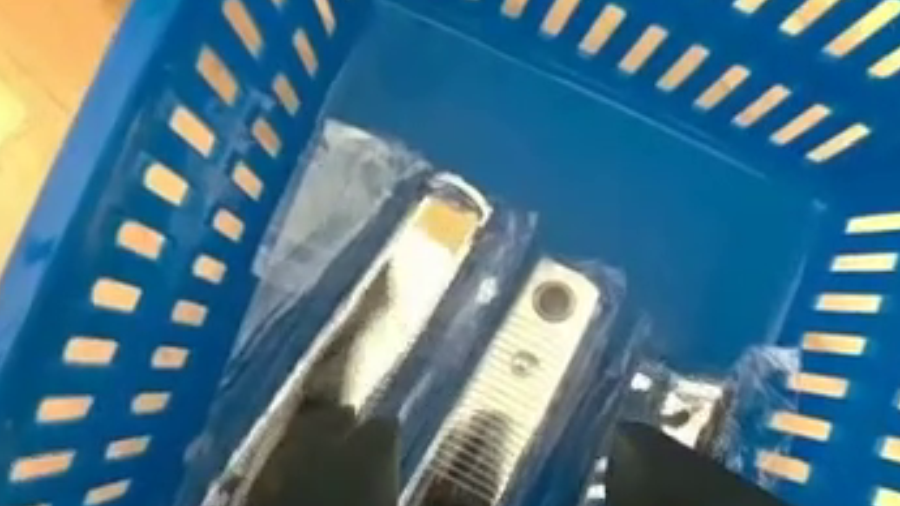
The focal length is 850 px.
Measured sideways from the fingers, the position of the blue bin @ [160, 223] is 4 cm left.
